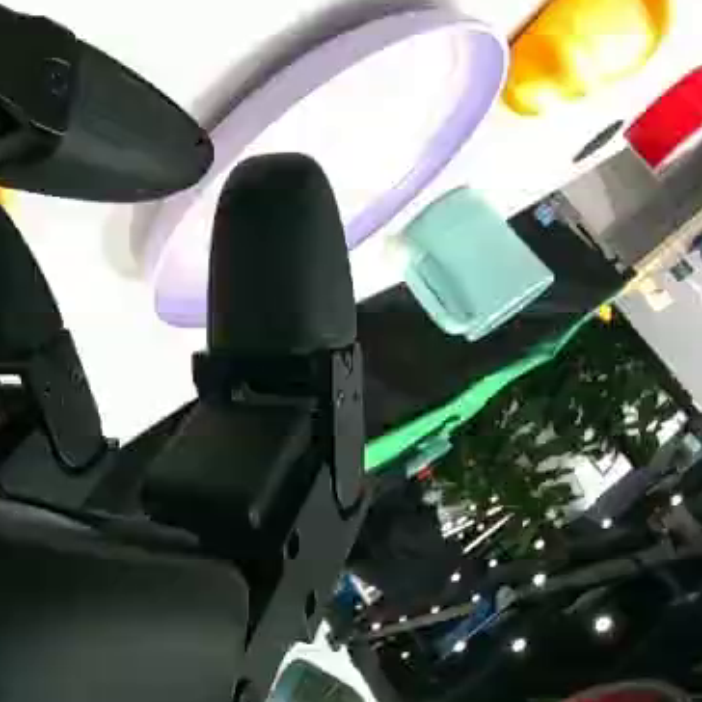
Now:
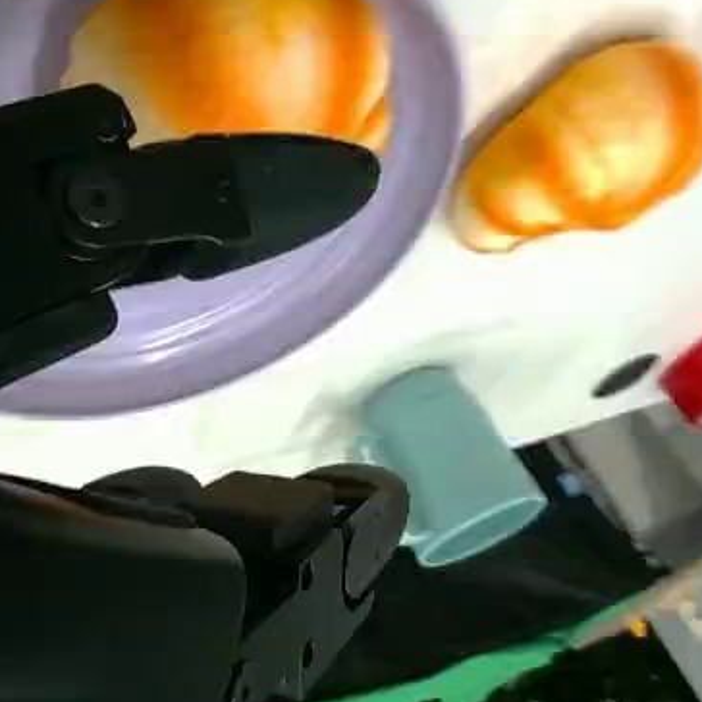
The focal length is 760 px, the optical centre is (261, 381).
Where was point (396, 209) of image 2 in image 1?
[452, 124]
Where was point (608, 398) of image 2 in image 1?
[585, 159]
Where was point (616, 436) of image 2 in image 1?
hidden
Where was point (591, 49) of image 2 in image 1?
out of view
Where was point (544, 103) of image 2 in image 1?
[552, 21]
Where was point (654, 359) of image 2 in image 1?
[621, 123]
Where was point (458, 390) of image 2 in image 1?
[477, 203]
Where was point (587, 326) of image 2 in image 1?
[570, 122]
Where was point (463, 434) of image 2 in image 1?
[488, 240]
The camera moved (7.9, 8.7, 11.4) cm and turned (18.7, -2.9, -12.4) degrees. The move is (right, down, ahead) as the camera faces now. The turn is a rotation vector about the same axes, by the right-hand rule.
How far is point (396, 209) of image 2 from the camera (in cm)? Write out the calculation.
Same point in image 1: (452, 124)
Lens distortion: small
With the camera's turn undone = (452, 124) rotated by (-18.7, 2.9, 12.4) degrees = (507, 427)
Disparity in y = 427 - 209 = 218 px
Pixels from centre = 427 - 381 = 46 px
Depth = (focal length * move down - pixels from centre * move ahead) / disparity = (760 * 8.7 - 46 * 11.4) / 218 = (6612 - 524.4) / 218 = 6087.6 / 218 = 27.9 cm
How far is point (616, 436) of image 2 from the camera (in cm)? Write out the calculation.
Same point in image 1: hidden, so can't triangulate
Depth by eye ≈ 192.7 cm
